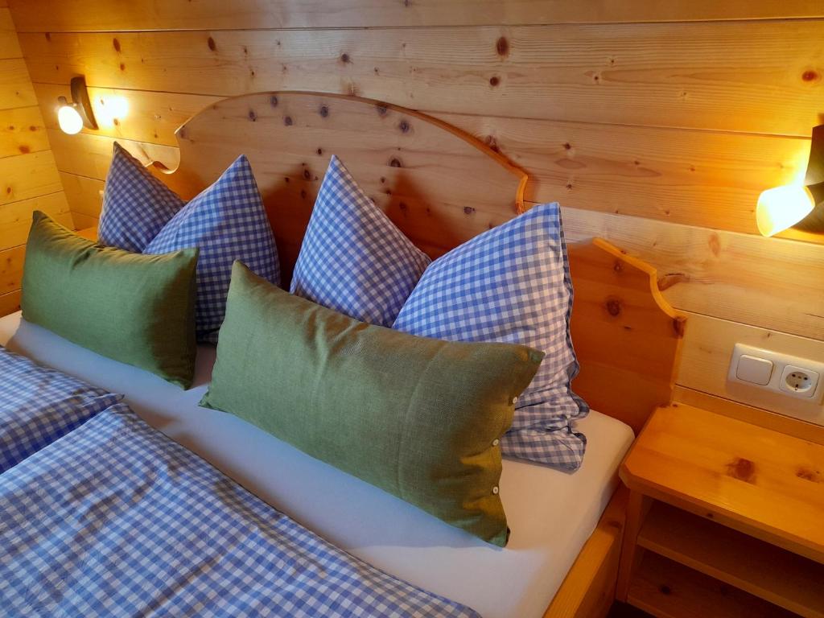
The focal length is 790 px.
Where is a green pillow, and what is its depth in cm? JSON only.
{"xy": [373, 398], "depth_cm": 151.9}
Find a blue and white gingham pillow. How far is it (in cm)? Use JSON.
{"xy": [512, 312], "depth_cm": 161.9}
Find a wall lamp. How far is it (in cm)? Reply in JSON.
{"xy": [76, 109], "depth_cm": 286.6}
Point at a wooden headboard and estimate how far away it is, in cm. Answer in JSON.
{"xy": [436, 215], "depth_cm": 200.2}
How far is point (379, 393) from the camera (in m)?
1.516
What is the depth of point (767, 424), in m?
1.731
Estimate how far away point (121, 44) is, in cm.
261.8
